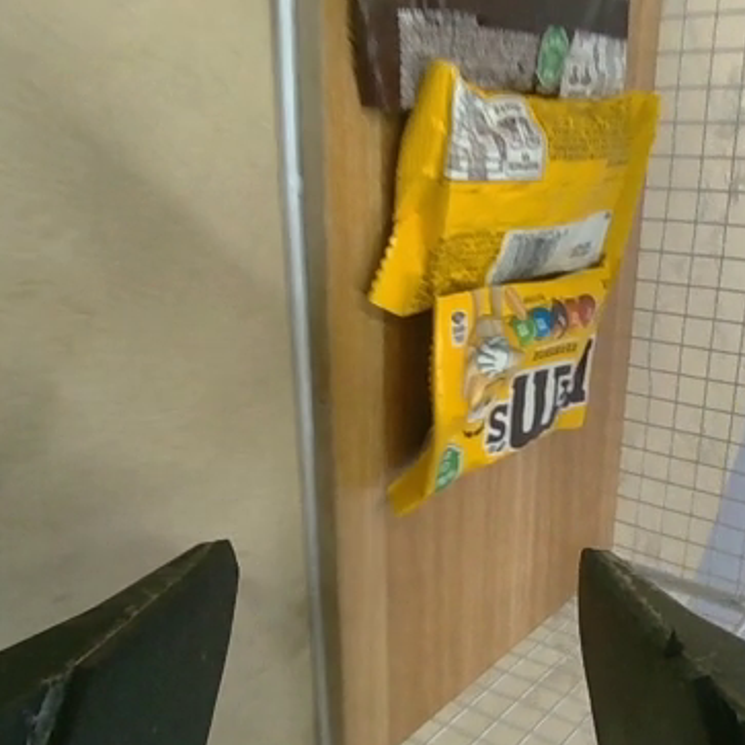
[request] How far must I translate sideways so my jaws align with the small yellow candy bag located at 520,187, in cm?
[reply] I need to move sideways to line up with the small yellow candy bag located at 520,187, and the move is 2.9cm right.
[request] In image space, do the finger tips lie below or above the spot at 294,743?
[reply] The finger tips appear above the spot at 294,743 in the image.
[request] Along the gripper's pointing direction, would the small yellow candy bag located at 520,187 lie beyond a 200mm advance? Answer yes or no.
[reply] No.
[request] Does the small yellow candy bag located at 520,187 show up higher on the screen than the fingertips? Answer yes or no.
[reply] Yes.
